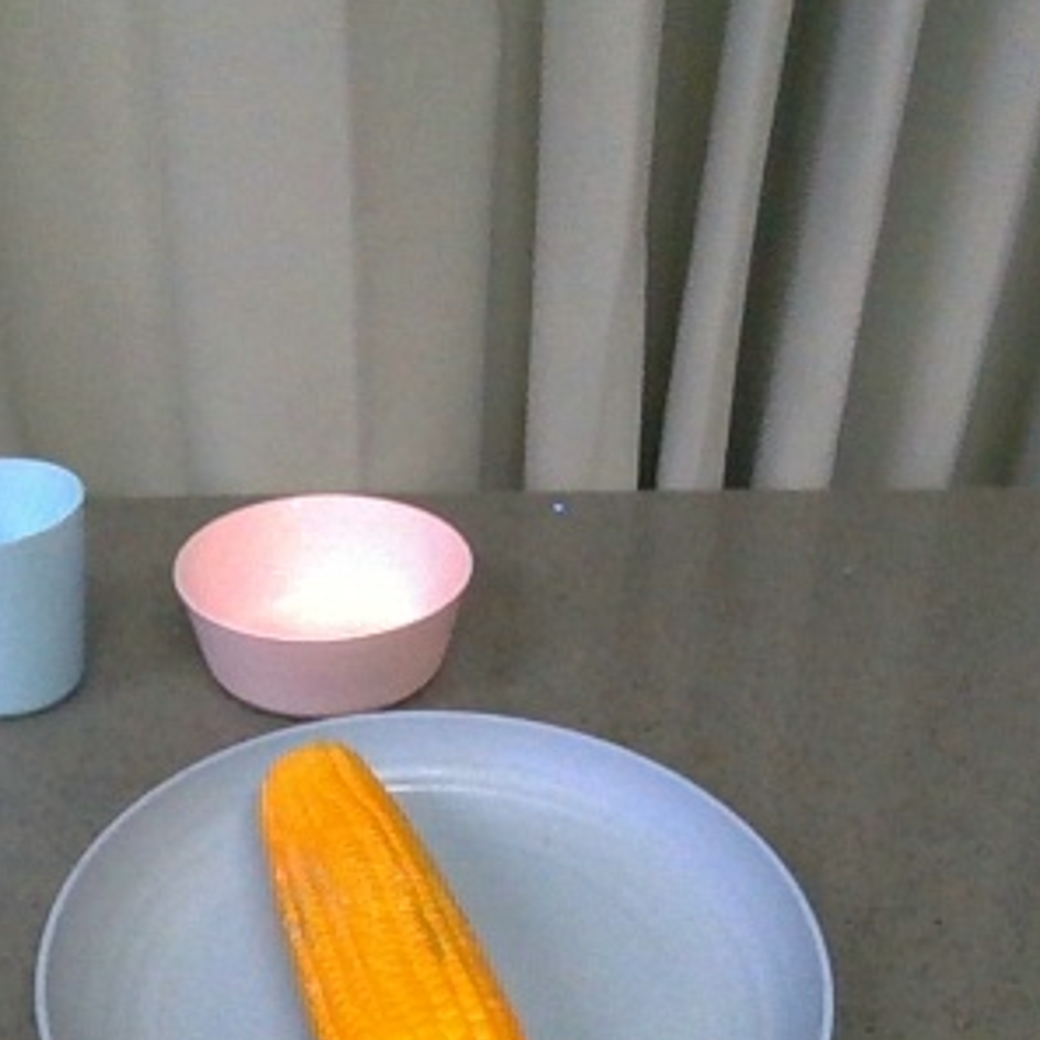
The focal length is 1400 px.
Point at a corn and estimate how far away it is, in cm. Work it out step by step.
Location: (414, 1031)
Edge pixels: (304, 985), (470, 930)
Span in pixels = sqrt((470 - 304)^2 + (985 - 930)^2) = 175 px
True span: about 4.7 cm
Distance = focal length * true span / span in pixels = 1400 * 4.7 / 175 = 37.6 cm
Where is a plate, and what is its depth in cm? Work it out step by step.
Location: (656, 947)
Edge pixels: (36, 1003), (831, 1003)
Span in pixels = 831 - 36 = 795 px
True span: about 22.1 cm
Distance = focal length * true span / span in pixels = 1400 * 22.1 / 795 = 38.9 cm
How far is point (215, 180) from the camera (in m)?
0.639
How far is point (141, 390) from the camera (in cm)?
71.8
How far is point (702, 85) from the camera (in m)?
0.634
